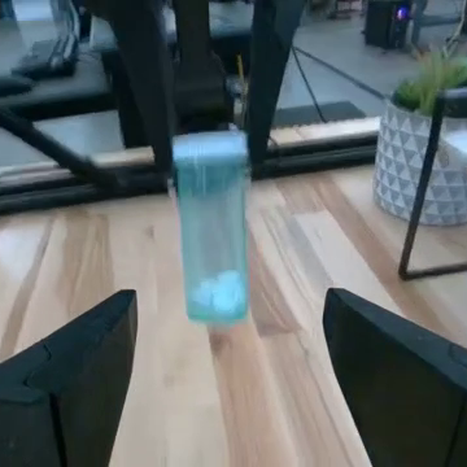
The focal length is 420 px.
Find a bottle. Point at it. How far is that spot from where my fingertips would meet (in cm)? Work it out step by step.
Where the fingertips would meet: pixel (234, 307), depth ≈ 10.9 cm
Bottle: pixel (212, 177), depth ≈ 13.5 cm
Ahead = object depth − fingertip depth = 13.5 − 10.9 = 2.6 cm
Right of the fingertips ≈ -0.5 cm
Down from the fingertips ≈ -3.7 cm
Total distance = √(ahead² + right² + down²) = √(2.6² + (-0.5)² + (-3.7)²) = 4.5 cm
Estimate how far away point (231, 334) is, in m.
0.38
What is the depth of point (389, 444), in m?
0.08
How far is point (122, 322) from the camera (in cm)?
8.7
